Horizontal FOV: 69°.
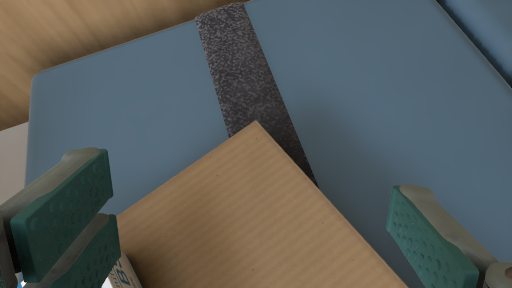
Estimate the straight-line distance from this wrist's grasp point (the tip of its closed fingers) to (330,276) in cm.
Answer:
18.8

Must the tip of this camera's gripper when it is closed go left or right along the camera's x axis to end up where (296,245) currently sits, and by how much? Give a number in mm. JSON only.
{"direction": "right", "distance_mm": 35}

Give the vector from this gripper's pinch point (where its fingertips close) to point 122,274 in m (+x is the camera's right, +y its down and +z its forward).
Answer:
(-0.101, 0.075, 0.156)

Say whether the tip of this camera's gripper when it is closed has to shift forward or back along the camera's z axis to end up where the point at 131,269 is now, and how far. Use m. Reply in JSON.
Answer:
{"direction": "forward", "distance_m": 0.183}

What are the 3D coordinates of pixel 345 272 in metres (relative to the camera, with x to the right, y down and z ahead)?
(0.070, 0.100, 0.290)

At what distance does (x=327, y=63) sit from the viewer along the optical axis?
1.552 ft

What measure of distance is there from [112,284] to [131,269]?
0.06 metres

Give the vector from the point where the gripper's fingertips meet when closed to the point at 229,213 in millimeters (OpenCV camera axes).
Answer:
(-22, 36, 201)

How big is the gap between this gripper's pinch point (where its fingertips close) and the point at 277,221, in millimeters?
195

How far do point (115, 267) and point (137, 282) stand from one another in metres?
0.03

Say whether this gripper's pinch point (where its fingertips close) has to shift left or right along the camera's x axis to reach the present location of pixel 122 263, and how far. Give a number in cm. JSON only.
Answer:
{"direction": "left", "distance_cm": 10.7}

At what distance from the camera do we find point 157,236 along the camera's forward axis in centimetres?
33.2

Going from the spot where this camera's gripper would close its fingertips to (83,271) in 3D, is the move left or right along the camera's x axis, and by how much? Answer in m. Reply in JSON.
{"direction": "left", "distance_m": 0.051}

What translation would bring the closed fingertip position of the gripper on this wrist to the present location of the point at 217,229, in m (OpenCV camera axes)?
(-0.032, 0.049, 0.195)

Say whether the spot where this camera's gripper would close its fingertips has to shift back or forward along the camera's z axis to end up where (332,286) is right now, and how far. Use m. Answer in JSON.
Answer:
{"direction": "forward", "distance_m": 0.157}

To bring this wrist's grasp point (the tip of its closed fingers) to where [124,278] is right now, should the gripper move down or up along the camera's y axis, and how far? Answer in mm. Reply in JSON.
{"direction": "down", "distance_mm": 77}

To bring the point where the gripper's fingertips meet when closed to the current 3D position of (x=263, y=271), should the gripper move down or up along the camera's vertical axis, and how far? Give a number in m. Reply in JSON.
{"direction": "down", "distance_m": 0.078}

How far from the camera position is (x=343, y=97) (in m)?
0.44

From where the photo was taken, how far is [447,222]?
0.11 meters

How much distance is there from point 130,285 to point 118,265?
18 millimetres
